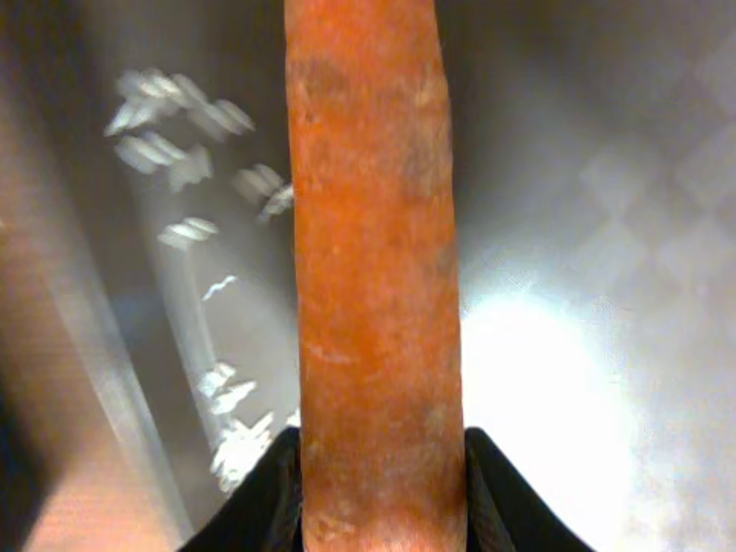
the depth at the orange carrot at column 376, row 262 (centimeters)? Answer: 7.3 centimeters
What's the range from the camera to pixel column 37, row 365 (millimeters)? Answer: 128 millimeters
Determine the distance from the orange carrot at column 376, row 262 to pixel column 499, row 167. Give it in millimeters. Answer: 37 millimeters
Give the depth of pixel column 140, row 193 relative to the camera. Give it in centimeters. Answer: 10.3 centimeters
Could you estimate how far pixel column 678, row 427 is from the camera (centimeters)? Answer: 12.1 centimeters
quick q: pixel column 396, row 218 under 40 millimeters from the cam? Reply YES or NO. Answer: NO
